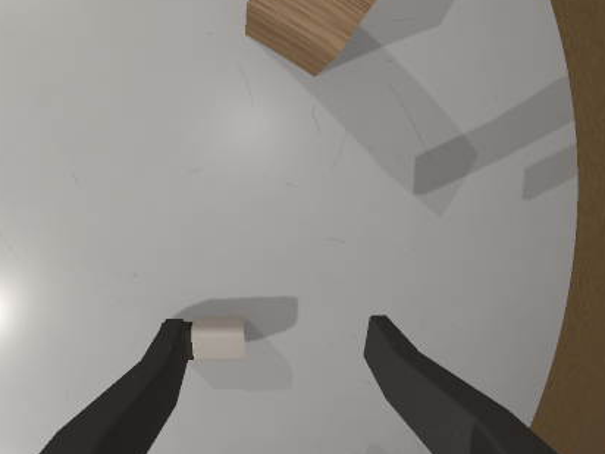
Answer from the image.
depth margin the point at (482, 72) over the block at (309, 6): 58mm
dist the point at (361, 229) to the block at (309, 6): 110mm
the point at (361, 229) observed depth: 176mm
the point at (28, 388) depth (from camera): 162mm
the point at (378, 27)/the point at (539, 103) farther from lens: the point at (539, 103)
